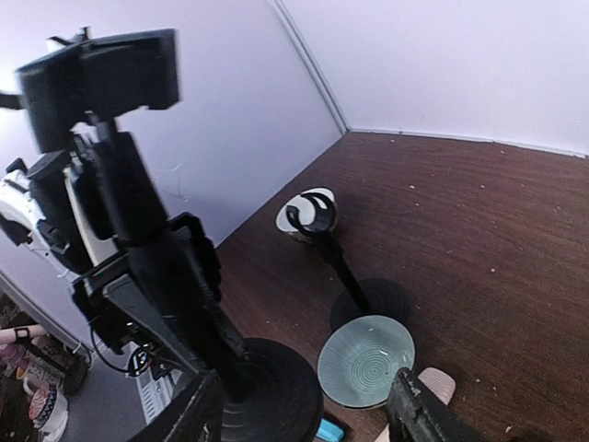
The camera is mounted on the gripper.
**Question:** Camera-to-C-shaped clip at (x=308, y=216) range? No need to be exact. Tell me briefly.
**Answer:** 305 mm.

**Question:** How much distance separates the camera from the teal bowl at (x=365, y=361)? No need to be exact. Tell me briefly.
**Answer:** Roughly 339 mm.

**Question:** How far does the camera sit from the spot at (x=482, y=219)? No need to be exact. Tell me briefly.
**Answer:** Looks like 424 mm.

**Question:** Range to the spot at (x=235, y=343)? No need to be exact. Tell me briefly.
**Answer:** Around 151 mm.

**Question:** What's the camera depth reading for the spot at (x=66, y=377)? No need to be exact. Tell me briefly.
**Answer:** Close to 611 mm.

